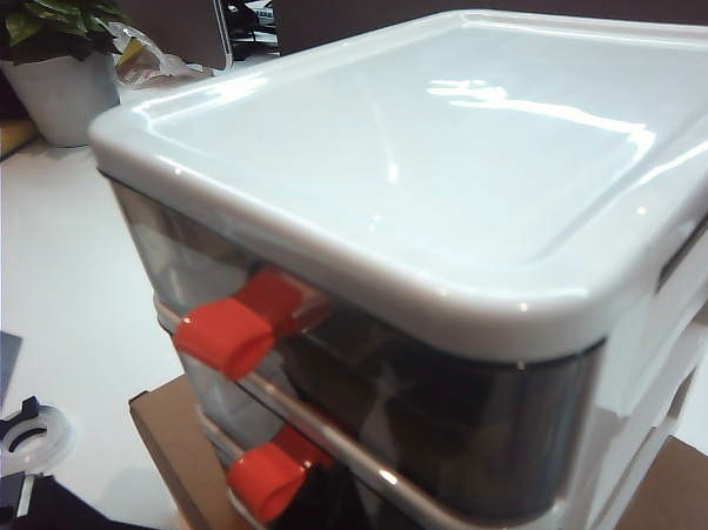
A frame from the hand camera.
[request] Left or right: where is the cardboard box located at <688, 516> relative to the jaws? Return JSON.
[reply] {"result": "right"}
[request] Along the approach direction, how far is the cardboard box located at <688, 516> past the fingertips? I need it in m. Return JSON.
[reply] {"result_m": 0.067}
